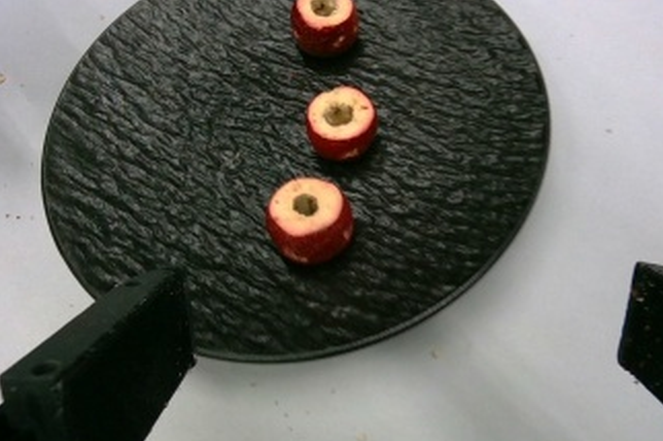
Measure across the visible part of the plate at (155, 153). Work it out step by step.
Real size ~ 19.4 cm
Edges: (42, 180), (540, 180)
Size in the image = 540 - 42 = 498 px
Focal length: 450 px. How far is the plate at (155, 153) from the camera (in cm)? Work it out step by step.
Distance = focal length * real size / size in the image = 450 * 19.4 / 498 = 17.5 cm
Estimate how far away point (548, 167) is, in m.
0.192
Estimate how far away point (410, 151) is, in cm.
18.7
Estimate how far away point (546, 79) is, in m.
0.211
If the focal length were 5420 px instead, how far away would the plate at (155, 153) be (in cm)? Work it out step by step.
Distance = focal length * real size / size in the image = 5420 * 19.4 / 498 = 211.1 cm
